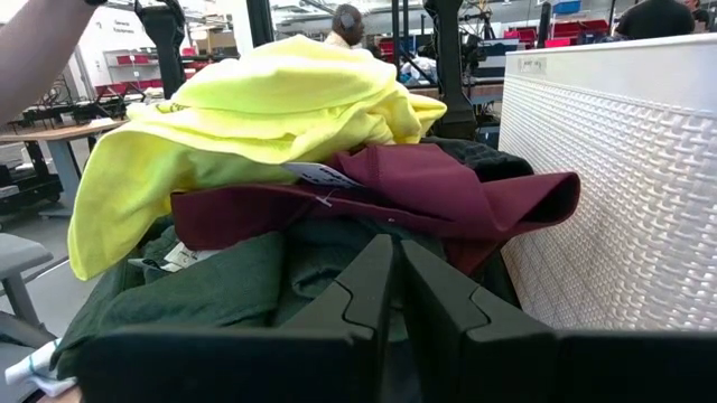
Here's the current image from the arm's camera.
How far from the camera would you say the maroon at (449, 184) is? 15.6 cm
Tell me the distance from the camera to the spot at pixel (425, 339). 8.3 cm
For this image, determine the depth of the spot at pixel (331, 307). 6.5 cm
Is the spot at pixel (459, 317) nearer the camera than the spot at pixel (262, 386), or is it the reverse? The spot at pixel (262, 386)
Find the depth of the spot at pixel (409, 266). 9.0 cm
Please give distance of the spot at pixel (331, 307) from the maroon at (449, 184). 10.4 cm
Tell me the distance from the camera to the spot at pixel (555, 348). 3.8 cm
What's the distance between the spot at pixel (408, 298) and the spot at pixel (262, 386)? 6.5 cm
